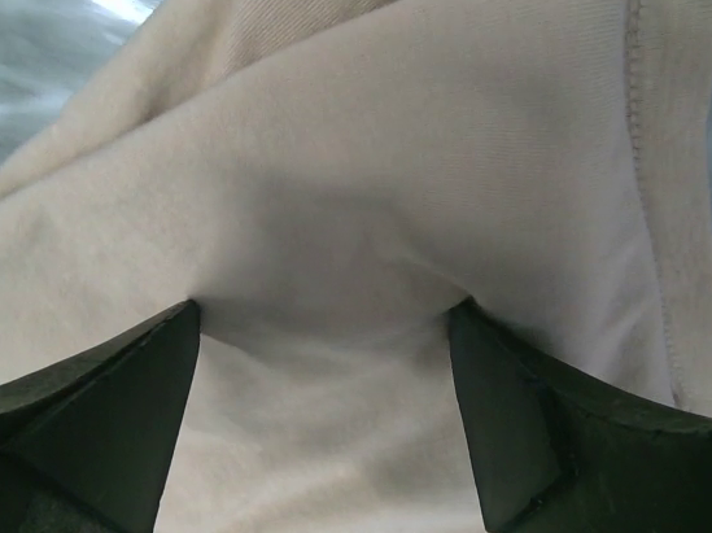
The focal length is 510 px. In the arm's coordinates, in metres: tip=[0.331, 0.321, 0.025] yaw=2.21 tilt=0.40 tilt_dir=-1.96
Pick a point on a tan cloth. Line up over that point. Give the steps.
Tan cloth: pixel (350, 136)
Spot straight below the gripper: (321, 313)
Error right in the image ≈ 0.009 m
Error up in the image ≈ 0.056 m
Image right, in the arm's axes = (cos(yaw), sin(yaw)) = (cos(2.21), sin(2.21)) = (-0.597, 0.803)
Image up, in the arm's axes = (-sin(yaw), cos(yaw)) = (-0.803, -0.597)
Move = error right × image right + error up × image up = 0.009 × (-0.597, 0.803) + 0.056 × (-0.803, -0.597) = (-0.050, -0.026) m
Goal = tip + move = (0.331, 0.321) + (-0.050, -0.026) = (0.281, 0.295) m
Distance to move = √((-0.050)² + (-0.026)²) = 0.056 m
Lined up already (within 0.02 m)? 0.056 ≥ 0.02, so no
